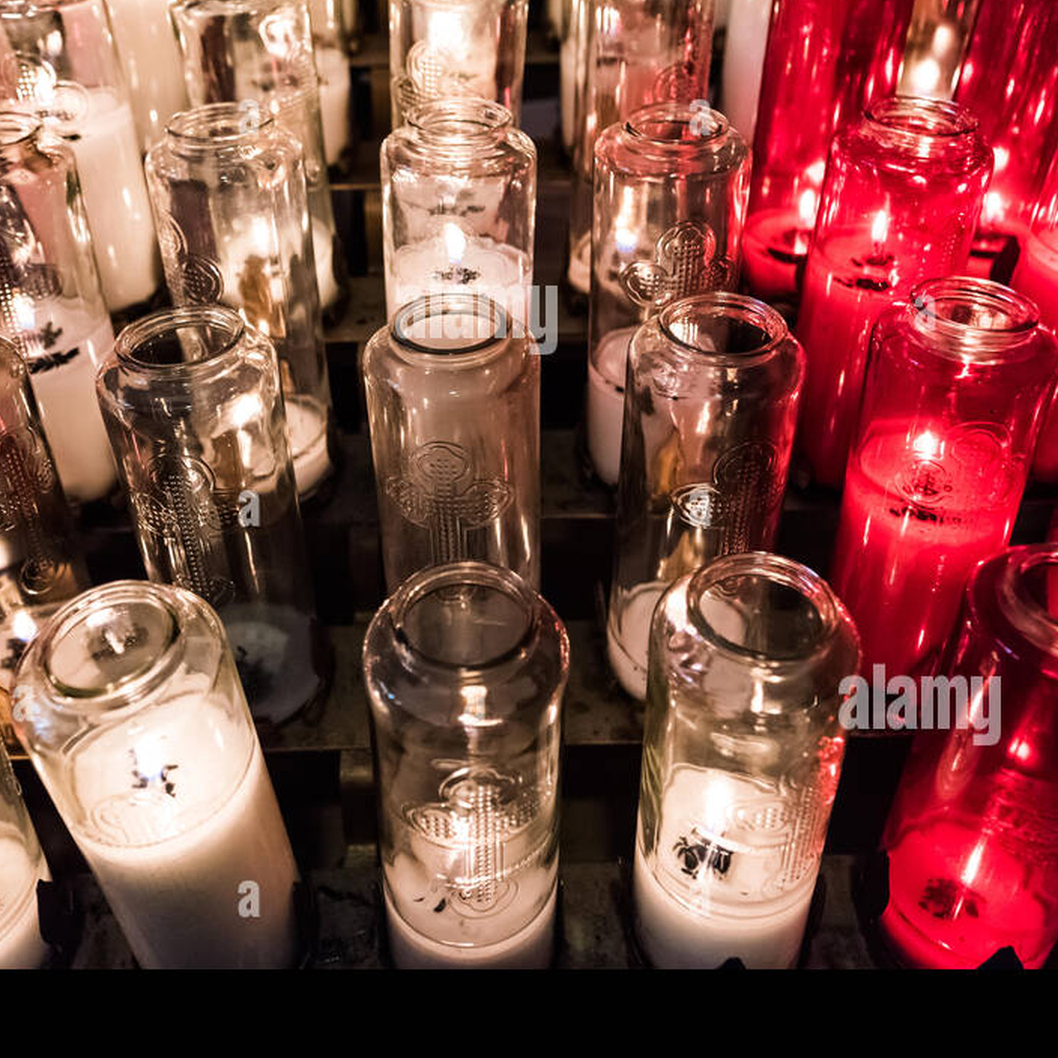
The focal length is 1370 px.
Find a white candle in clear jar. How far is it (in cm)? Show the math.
Pixel: (188, 840)
Opposite edges: (145, 723), (236, 967)
Apparent size = √((236 − 145)² + (967 − 723)²) = 260 px
Physical size ≈ 8.7 cm
Depth = focal length × physical size / apparent size = 1370 × 8.7 / 260 = 45.8 cm
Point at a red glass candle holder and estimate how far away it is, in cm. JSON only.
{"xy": [1025, 756], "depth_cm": 45.2}
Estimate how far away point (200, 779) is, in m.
0.455
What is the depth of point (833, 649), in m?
0.427
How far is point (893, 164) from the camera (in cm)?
55.9
